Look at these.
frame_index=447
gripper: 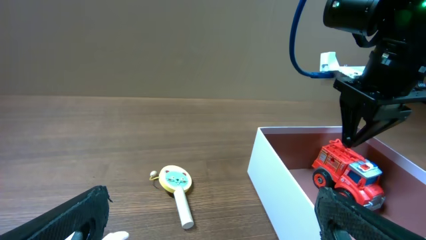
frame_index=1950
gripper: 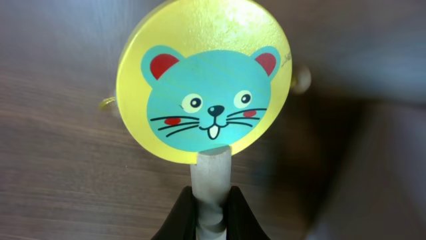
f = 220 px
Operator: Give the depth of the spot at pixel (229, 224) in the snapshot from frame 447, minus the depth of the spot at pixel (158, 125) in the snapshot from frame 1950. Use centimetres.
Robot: 21.8cm
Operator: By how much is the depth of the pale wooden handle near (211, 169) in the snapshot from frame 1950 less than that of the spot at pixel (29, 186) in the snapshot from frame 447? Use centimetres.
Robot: 22.1cm
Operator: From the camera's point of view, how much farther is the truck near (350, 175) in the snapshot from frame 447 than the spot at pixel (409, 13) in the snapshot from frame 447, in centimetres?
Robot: 8.6cm
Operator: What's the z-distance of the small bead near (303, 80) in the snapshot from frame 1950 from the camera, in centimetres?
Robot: 14.8cm
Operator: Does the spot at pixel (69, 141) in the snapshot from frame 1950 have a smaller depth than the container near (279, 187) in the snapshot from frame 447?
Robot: yes
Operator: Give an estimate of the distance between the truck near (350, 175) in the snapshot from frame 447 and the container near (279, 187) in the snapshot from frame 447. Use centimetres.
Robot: 11.8cm
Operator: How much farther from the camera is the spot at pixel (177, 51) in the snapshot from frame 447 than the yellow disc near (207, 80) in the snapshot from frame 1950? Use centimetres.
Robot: 48.8cm
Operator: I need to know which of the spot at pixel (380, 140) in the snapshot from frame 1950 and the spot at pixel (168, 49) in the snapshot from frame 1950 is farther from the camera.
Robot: the spot at pixel (380, 140) in the snapshot from frame 1950
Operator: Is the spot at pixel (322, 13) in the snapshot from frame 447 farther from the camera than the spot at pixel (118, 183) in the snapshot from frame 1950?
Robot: yes
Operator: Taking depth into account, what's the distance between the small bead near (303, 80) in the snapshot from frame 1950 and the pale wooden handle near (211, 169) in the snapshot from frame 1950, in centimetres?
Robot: 10.7cm
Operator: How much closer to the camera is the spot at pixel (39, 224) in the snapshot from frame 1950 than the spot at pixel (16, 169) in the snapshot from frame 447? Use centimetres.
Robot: 12.3cm
